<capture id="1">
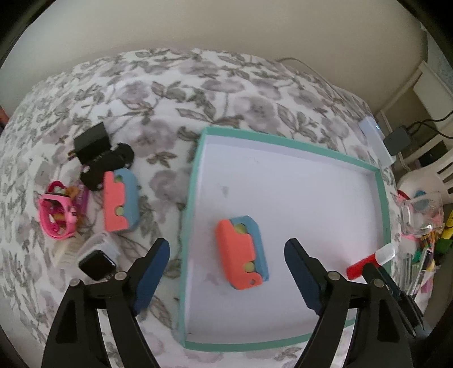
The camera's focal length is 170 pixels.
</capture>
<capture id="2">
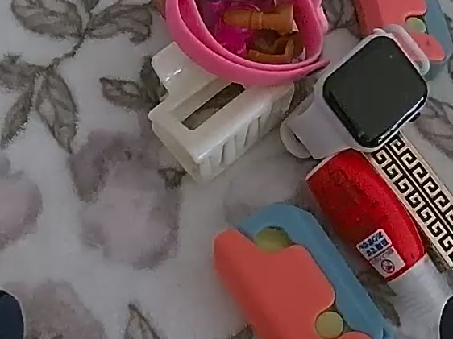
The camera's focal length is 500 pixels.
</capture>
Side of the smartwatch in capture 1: left.
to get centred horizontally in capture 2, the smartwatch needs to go left.
